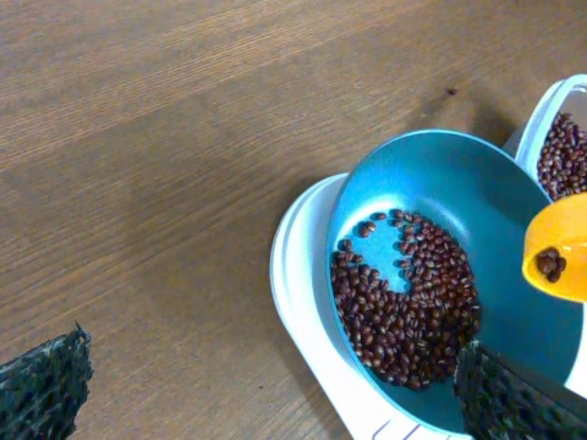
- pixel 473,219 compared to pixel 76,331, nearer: Pixel 76,331
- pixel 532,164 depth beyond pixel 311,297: 0.039 meters
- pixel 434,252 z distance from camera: 0.287 meters
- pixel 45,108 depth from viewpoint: 0.272 meters
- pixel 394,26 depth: 0.397 meters
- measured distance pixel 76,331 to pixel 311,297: 0.149 meters
